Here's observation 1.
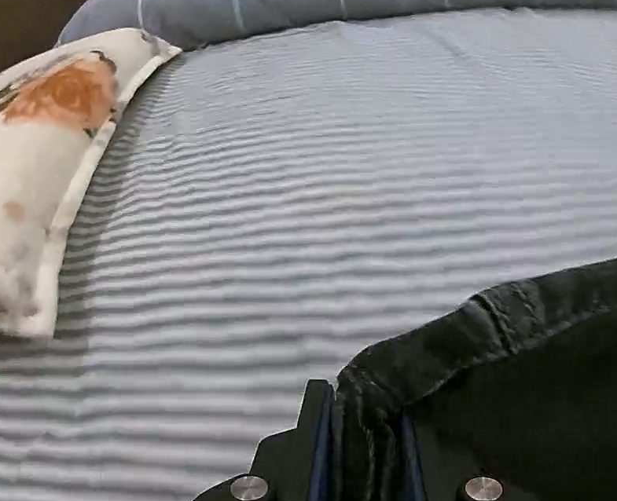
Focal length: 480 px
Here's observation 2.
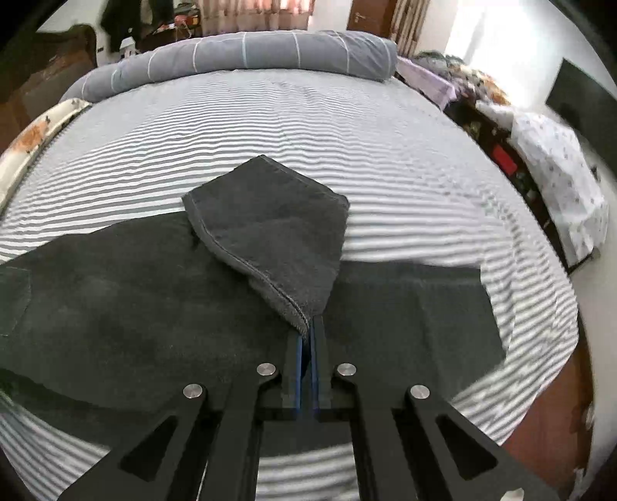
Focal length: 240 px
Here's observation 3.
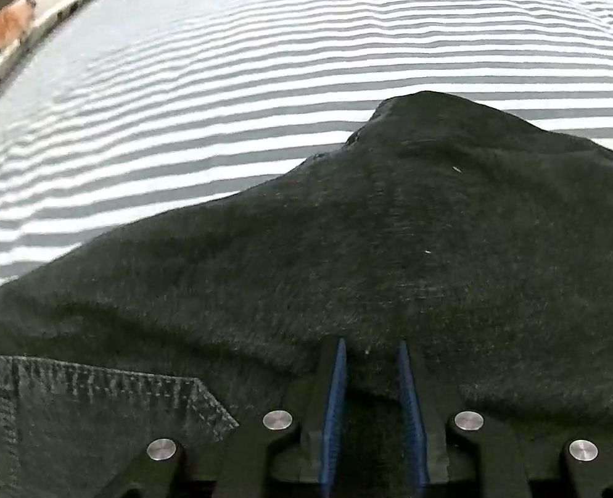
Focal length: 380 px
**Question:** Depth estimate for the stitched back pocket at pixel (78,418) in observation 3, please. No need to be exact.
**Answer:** 11cm

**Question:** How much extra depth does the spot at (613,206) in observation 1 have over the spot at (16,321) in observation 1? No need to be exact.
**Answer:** 7cm

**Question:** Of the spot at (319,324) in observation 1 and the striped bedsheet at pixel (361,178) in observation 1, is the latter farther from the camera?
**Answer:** yes

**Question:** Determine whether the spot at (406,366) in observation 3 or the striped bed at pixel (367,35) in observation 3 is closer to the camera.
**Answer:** the spot at (406,366) in observation 3

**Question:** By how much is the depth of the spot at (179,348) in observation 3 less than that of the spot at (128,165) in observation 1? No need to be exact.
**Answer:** 41cm

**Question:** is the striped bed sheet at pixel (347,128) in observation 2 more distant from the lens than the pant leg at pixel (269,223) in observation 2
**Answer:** yes

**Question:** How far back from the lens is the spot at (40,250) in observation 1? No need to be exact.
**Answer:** 34cm

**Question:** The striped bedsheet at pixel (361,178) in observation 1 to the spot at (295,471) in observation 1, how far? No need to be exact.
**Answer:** 36cm

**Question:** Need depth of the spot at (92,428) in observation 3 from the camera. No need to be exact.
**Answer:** 11cm

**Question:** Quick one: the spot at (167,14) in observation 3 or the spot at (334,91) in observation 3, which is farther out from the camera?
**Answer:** the spot at (167,14) in observation 3

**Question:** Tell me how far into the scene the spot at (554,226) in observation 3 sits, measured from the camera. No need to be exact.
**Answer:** 13cm

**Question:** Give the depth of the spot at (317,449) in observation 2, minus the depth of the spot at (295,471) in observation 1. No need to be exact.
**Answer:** 8cm

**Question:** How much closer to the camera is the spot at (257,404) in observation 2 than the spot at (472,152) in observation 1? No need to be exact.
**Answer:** 37cm

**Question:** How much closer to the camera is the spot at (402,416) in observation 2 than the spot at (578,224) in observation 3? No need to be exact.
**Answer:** 6cm

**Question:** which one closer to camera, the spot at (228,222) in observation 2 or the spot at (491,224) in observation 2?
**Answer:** the spot at (228,222) in observation 2

